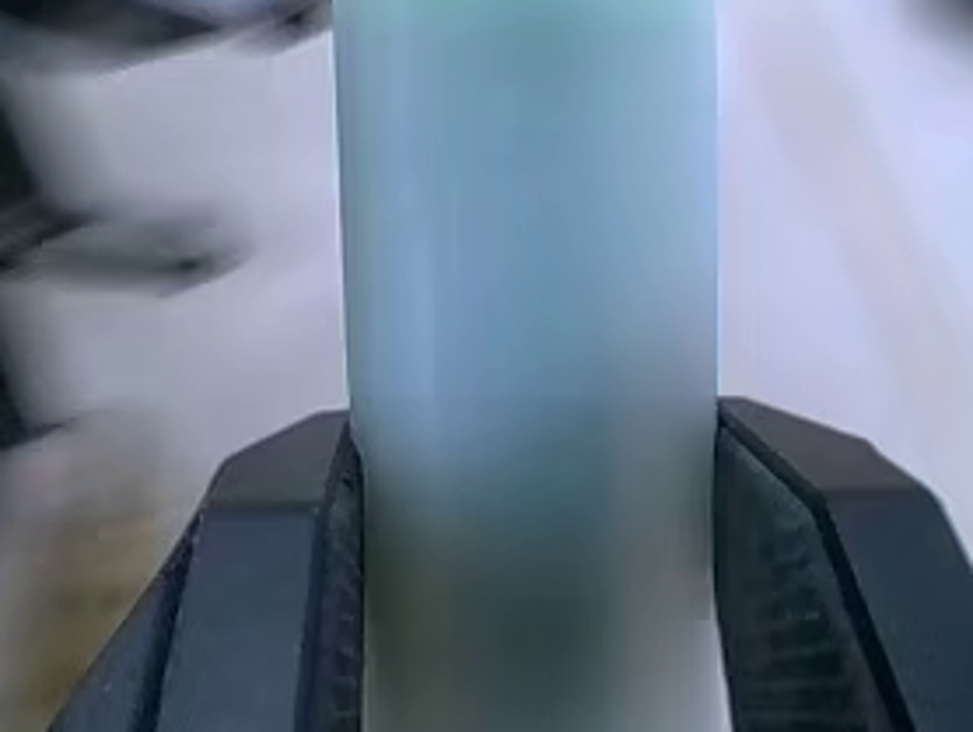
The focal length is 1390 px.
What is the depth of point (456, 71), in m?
0.090
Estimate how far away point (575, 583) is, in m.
0.092
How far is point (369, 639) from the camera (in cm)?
9.3
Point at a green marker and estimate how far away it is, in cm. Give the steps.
Pixel: (526, 22)
Opposite edges: (371, 521), (707, 519)
Span in pixels = sqrt((707 - 371)**2 + (521 - 519)**2) = 336 px
Actual span ~ 2.3 cm
Distance = focal length * actual span / span in pixels = 1390 * 2.3 / 336 = 9.5 cm
